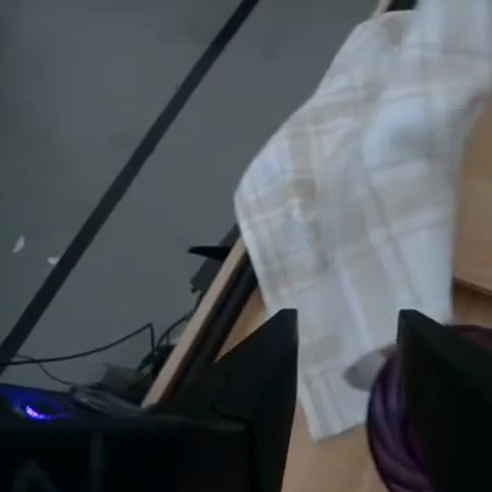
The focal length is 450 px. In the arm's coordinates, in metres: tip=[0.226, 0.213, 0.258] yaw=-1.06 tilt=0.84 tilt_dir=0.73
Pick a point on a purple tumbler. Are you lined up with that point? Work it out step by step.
Purple tumbler: pixel (387, 431)
Spot straight below the gripper: (395, 401)
Error right in the image ≈ -0.005 m
Error up in the image ≈ -0.012 m
Image right, in the arm's axes = (cos(yaw), sin(yaw)) = (cos(-1.06), sin(-1.06)) = (0.489, -0.872)
Image up, in the arm's axes = (-sin(yaw), cos(yaw)) = (0.872, 0.489)
Move = error right × image right + error up × image up = -0.005 × (0.489, -0.872) + (-0.012) × (0.872, 0.489) = (-0.013, -0.002) m
Goal = tip + move = (0.226, 0.213) + (-0.013, -0.002) = (0.213, 0.211) m
Distance to move = √((-0.013)² + (-0.002)²) = 0.013 m
Lined up (within 0.02 m)? 0.013 < 0.02, so yes
